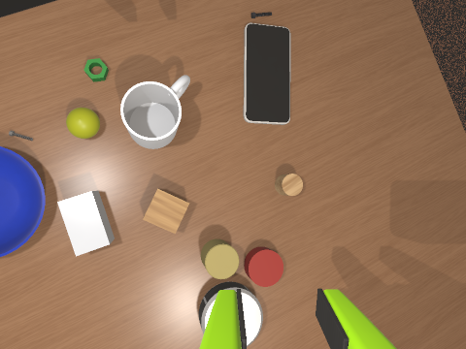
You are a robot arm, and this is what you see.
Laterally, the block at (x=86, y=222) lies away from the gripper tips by one hundred seventy-nine millimetres left.
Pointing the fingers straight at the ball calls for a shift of one hundred eighty-seven millimetres left and forty millimetres up.
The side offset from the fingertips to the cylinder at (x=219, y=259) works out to twenty millimetres left.
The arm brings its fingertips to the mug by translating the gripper one hundred eleven millimetres left, fifty millimetres up and three hundred forty-nine millimetres forward.
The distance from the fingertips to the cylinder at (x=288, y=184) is three hundred forty-five millimetres.
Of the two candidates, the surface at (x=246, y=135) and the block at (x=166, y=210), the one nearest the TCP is the block at (x=166, y=210).
